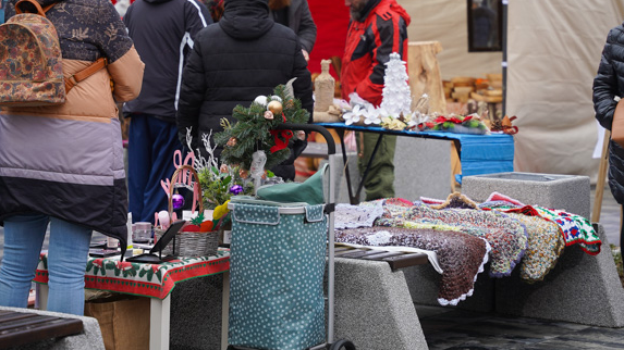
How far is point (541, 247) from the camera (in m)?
5.836
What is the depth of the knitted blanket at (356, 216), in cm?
602.7
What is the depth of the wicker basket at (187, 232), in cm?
502.3
